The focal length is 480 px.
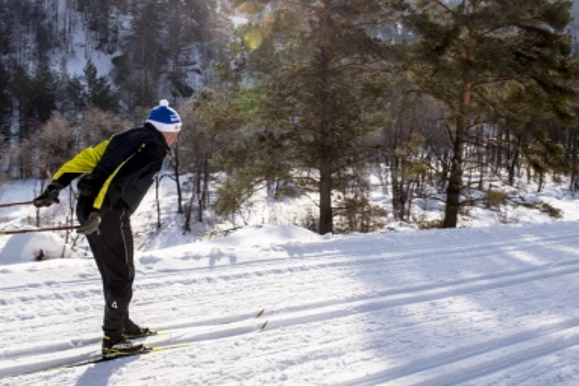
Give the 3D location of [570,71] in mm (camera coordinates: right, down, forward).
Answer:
(6747, -2977, 12028)

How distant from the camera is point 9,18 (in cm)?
6389

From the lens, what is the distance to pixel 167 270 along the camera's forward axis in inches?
222

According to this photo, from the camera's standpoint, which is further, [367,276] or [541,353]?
[367,276]

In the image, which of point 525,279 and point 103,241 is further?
point 525,279

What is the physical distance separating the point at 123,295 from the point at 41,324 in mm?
923

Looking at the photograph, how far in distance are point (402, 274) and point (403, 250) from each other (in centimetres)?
117

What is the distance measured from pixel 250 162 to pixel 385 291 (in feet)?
22.5

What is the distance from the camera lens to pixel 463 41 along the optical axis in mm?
12230

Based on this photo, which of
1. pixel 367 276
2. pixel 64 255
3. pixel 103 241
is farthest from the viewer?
pixel 64 255

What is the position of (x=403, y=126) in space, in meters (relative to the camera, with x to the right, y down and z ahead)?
(9.93, -5.99, 42.77)

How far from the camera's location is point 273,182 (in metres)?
11.8

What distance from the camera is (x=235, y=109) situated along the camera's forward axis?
11.5 m

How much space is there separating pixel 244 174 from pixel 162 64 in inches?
2514

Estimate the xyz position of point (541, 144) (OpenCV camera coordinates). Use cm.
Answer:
(626, -126, 1252)

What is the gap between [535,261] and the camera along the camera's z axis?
23.5 ft

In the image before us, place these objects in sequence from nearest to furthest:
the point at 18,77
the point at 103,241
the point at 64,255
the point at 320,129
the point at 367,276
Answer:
1. the point at 103,241
2. the point at 367,276
3. the point at 64,255
4. the point at 320,129
5. the point at 18,77

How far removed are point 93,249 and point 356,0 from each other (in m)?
9.65

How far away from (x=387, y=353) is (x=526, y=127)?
1087 cm

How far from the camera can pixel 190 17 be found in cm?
7392

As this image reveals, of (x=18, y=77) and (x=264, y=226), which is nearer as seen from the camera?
(x=264, y=226)

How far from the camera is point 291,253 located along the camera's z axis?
6.73m

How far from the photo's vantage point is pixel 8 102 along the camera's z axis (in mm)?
45777
